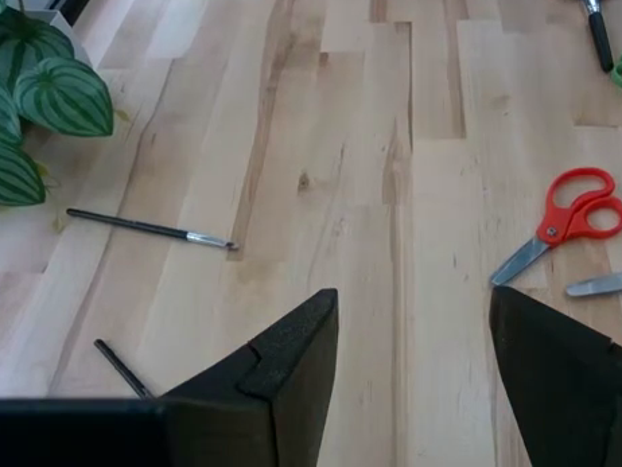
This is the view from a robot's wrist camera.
Which side would I find the plant on relative to my fingers, left or right? -> left
gripper pushed 6.9 in where it points... still short of the plant? Answer yes or no. -> yes
